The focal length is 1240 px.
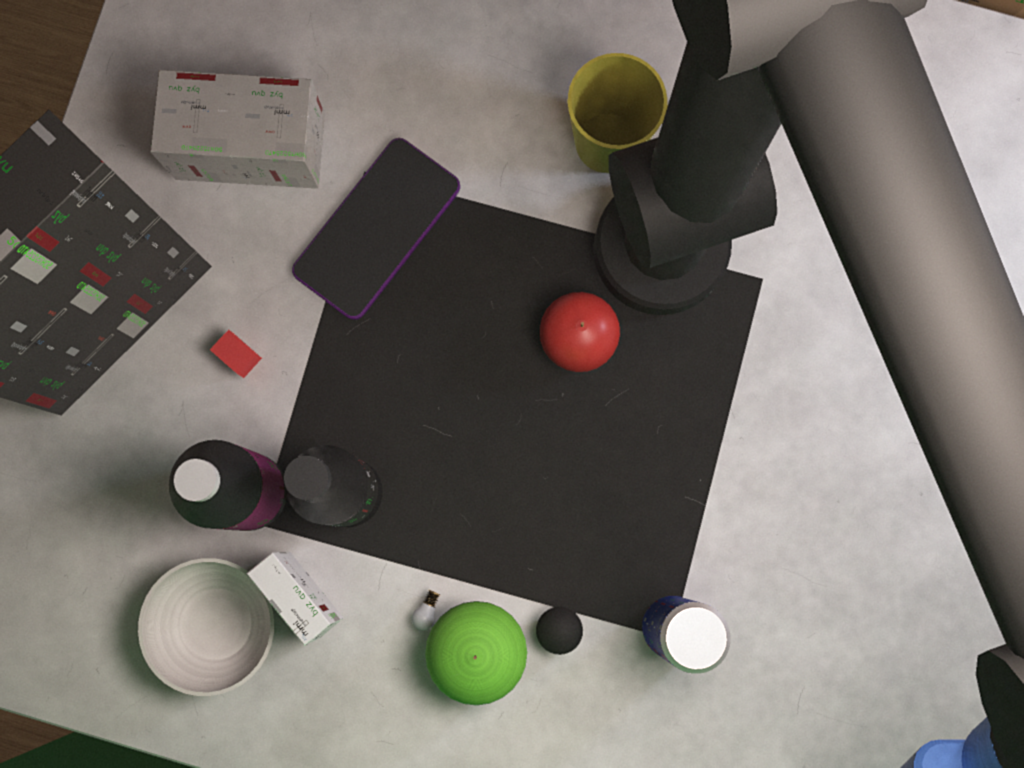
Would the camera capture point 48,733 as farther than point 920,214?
Yes

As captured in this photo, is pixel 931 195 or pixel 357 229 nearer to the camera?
pixel 931 195

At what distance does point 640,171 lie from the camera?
88.1 cm

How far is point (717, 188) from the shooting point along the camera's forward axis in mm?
813

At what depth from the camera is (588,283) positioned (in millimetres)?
1105

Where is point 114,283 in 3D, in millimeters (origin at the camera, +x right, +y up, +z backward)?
(-308, 78, -964)

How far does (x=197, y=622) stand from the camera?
3.482 ft

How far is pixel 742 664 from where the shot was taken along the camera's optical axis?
1.064 meters

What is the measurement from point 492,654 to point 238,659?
0.226 meters

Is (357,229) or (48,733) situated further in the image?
(48,733)

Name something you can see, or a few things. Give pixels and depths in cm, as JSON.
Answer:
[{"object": "ball", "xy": [559, 630], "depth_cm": 102.6}, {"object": "can", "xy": [686, 633], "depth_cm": 93.4}]

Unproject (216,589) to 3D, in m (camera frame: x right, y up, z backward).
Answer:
(-0.253, -0.176, -1.065)

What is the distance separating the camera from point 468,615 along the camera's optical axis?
1.004 meters

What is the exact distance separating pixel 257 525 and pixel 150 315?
207 millimetres

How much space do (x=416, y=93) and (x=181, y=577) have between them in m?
0.474

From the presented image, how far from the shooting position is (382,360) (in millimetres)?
1095

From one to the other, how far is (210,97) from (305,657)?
0.480m

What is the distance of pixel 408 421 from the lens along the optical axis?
1088 mm
